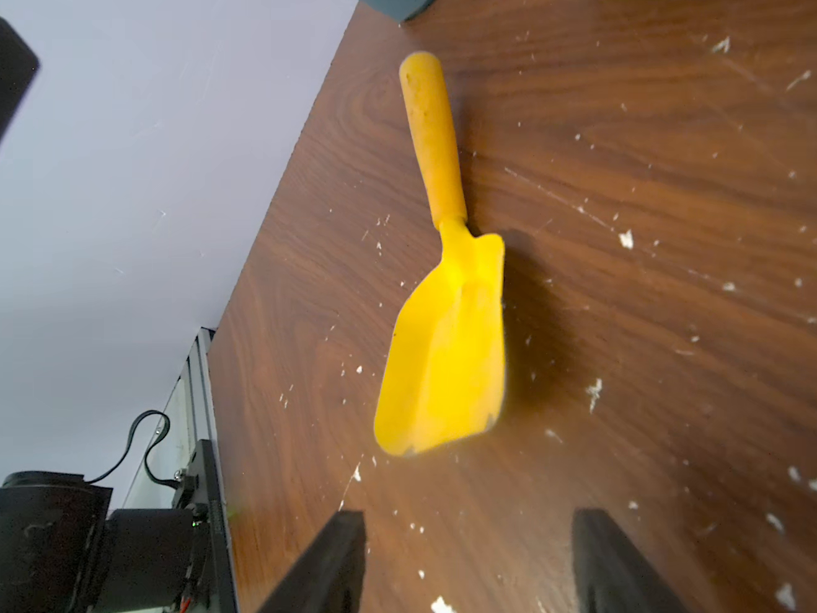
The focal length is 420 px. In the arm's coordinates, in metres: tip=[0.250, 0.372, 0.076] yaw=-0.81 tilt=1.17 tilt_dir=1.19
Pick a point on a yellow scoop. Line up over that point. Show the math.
Yellow scoop: pixel (444, 371)
Going straight down, the gripper lands at: (576, 540)
Error right in the picture ≈ -0.044 m
Error up in the picture ≈ 0.058 m
Picture right, in the arm's axes = (cos(yaw), sin(yaw)) = (cos(-0.81), sin(-0.81)) = (0.689, -0.724)
Picture up, in the arm's axes = (-sin(yaw), cos(yaw)) = (0.724, 0.689)
Move = error right × picture right + error up × picture up = -0.044 × (0.689, -0.724) + 0.058 × (0.724, 0.689) = (0.012, 0.072) m
Goal = tip + move = (0.250, 0.372) + (0.012, 0.072) = (0.262, 0.444) m
Length of the move = √(0.012² + 0.072²) = 0.073 m
Lined up already (within 0.02 m)? 0.073 ≥ 0.02, so no
